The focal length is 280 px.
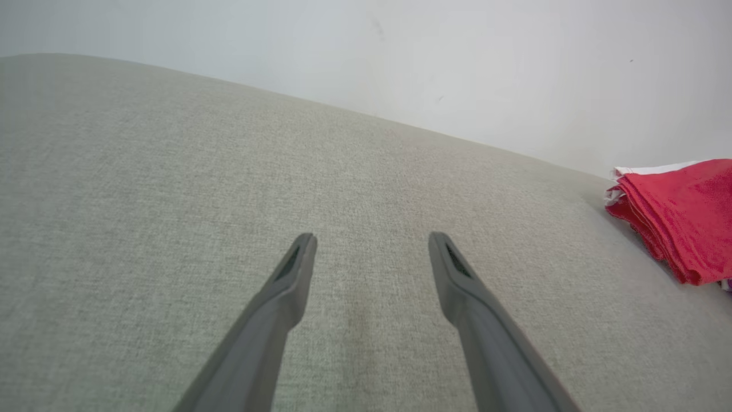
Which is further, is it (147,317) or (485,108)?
(485,108)

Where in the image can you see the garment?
(680, 212)

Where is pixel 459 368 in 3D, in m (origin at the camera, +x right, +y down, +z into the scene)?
(0.047, 0.083, 0.135)

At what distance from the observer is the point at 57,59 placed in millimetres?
270

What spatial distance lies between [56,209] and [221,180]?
0.081 metres

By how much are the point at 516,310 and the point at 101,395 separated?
203 millimetres

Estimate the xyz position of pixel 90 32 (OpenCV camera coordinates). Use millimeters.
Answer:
(-454, -275, 442)

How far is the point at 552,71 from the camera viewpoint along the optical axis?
567mm

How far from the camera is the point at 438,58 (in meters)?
0.529

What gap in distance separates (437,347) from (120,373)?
0.134m

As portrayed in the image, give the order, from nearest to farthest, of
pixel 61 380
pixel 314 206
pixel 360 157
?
pixel 61 380 < pixel 314 206 < pixel 360 157

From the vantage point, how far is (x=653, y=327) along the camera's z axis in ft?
0.660

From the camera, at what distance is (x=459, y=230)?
0.210 m

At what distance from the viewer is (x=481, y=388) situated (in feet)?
0.200

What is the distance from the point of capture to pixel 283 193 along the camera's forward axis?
18.8 centimetres

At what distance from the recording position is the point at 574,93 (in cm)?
60.4

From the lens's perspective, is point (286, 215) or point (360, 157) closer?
point (286, 215)

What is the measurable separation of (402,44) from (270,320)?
0.542 meters
